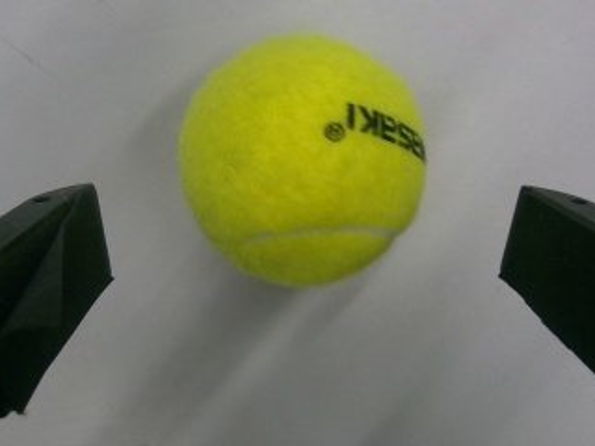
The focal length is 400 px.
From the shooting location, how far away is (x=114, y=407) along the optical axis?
0.156 m

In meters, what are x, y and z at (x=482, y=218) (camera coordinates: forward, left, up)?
(0.157, -0.071, 0.002)

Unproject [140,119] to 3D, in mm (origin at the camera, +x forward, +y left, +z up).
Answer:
(139, 55, 36)

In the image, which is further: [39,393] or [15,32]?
[39,393]

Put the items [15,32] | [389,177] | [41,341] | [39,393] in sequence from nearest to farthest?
[41,341]
[389,177]
[15,32]
[39,393]

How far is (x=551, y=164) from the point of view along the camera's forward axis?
0.511ft

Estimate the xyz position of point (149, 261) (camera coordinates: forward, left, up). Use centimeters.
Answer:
(14.8, 5.5, -1.4)

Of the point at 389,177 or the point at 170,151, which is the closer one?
the point at 389,177

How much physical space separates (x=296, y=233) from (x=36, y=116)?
4.24 inches

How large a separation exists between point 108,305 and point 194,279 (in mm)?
34

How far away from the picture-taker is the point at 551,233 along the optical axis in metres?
0.079

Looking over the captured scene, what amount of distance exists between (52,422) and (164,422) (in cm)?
4.3

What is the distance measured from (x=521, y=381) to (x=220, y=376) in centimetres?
12.6

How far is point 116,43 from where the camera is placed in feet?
0.440

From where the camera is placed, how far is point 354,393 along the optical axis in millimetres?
165

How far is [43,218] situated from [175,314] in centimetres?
9.2

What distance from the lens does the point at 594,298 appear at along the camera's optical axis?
0.232 ft

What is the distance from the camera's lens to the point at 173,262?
0.488ft

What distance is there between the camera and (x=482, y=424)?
0.173m

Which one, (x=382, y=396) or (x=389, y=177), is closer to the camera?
(x=389, y=177)

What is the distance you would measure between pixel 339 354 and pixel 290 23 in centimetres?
12.5

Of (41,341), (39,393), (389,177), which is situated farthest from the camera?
(39,393)

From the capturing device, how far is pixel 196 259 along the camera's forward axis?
0.149 meters
